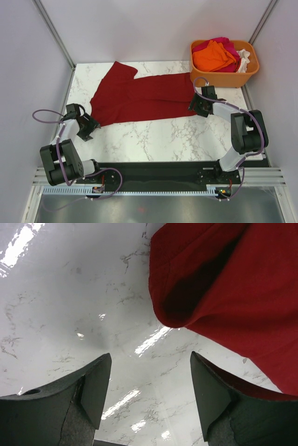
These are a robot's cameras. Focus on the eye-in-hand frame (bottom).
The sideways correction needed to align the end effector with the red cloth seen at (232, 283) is 6.0 centimeters right.
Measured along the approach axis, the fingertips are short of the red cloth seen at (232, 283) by 3.2 centimeters.
